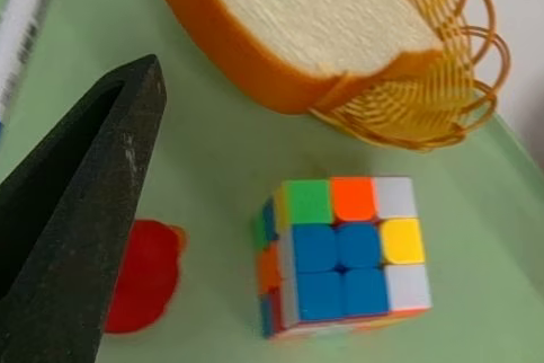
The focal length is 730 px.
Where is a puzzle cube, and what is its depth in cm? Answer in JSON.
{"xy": [342, 281], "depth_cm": 27.9}
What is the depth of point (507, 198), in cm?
38.9
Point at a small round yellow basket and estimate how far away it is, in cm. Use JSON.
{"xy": [422, 112], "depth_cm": 36.3}
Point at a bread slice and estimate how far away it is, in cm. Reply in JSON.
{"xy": [293, 10], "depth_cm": 28.6}
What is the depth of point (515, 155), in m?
0.393
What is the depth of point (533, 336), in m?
0.362
